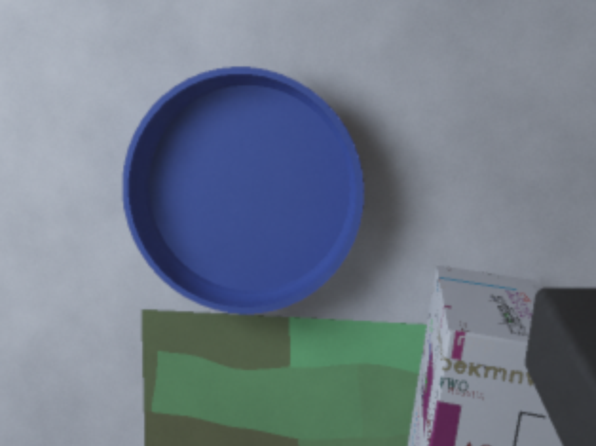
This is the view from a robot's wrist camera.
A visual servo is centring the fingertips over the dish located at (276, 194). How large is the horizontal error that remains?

around 2 inches

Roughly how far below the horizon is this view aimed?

around 78°

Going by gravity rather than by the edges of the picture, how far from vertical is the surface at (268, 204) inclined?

around 90°

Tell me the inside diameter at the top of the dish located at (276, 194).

around 4 inches

